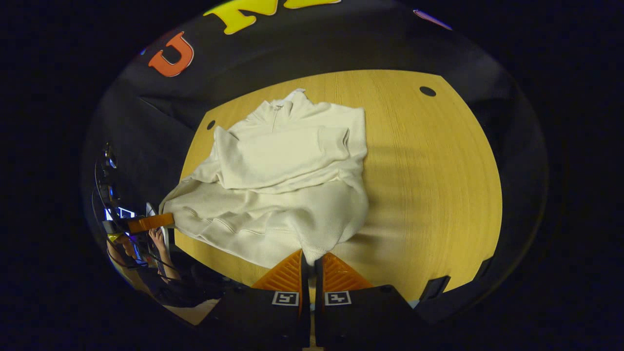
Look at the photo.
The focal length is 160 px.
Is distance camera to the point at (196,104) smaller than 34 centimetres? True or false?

False

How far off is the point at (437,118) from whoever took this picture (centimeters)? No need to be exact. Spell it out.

Twenty-eight centimetres

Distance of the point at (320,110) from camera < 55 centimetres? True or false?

True

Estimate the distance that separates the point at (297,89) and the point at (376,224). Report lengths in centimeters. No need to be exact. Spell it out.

Fifty-one centimetres

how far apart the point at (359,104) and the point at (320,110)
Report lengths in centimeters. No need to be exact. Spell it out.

Eleven centimetres

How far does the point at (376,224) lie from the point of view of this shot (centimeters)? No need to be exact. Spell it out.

Twenty-six centimetres

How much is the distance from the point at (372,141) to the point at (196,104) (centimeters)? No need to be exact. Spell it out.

Ninety centimetres

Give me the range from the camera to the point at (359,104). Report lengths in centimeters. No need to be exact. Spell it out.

Thirty-six centimetres

